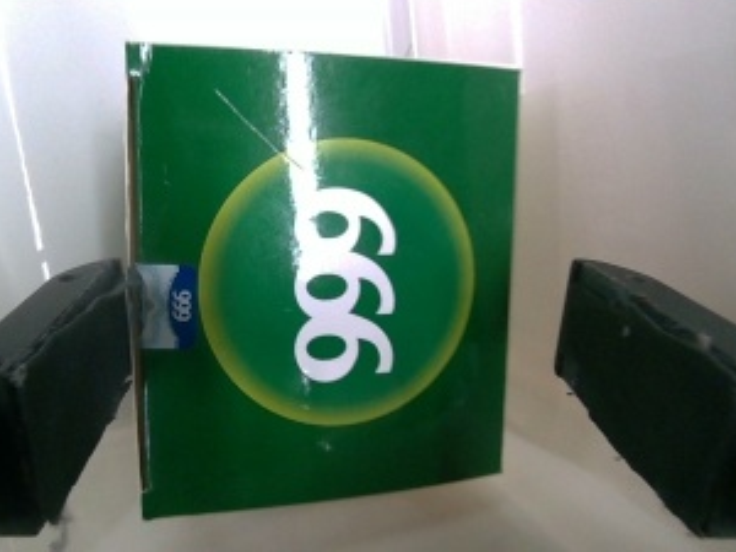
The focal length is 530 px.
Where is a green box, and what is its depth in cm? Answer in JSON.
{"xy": [322, 185], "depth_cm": 8.7}
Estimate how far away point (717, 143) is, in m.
0.214
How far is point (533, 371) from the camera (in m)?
0.206
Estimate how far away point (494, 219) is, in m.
0.095
